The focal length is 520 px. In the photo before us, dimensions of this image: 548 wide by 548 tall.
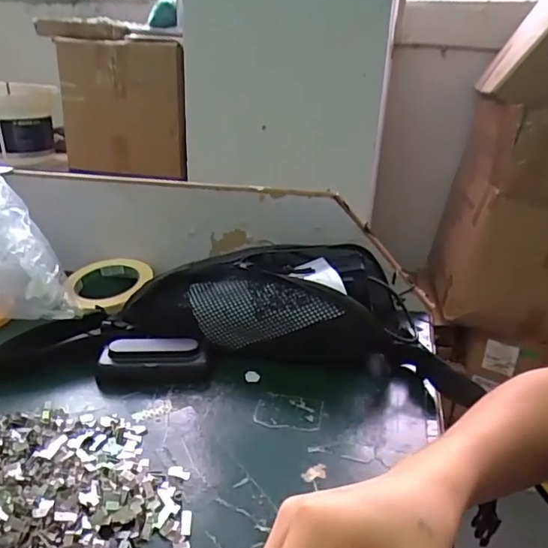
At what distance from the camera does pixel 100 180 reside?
63.9cm

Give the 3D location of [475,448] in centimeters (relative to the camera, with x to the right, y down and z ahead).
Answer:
(11.1, 9.7, 28.5)

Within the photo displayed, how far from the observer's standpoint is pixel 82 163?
1.62m

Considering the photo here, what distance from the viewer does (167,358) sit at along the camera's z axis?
0.47 meters

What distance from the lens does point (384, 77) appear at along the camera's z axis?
1.88m

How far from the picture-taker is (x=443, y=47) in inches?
75.38

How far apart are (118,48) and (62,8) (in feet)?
2.13

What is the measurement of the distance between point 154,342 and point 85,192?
10.34 inches

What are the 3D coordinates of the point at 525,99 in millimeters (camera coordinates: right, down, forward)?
(612, -424, 1274)

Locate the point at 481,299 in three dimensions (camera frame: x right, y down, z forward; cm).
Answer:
(53.9, 6.8, 135.0)

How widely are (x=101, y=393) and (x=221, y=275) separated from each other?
0.16m

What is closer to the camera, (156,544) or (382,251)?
(156,544)

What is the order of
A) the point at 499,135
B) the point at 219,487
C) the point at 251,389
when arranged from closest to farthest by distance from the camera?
the point at 219,487 → the point at 251,389 → the point at 499,135

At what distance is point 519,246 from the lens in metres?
1.30

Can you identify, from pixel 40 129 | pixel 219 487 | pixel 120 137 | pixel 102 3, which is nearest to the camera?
pixel 219 487

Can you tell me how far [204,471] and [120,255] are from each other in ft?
1.22

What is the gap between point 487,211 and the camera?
1.31m

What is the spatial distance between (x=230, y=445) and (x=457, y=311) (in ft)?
3.64

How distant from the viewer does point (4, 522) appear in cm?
31.4

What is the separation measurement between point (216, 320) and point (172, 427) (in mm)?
118

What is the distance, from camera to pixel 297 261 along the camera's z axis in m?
0.54

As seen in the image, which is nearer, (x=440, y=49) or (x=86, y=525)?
(x=86, y=525)

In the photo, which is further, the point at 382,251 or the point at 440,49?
the point at 440,49
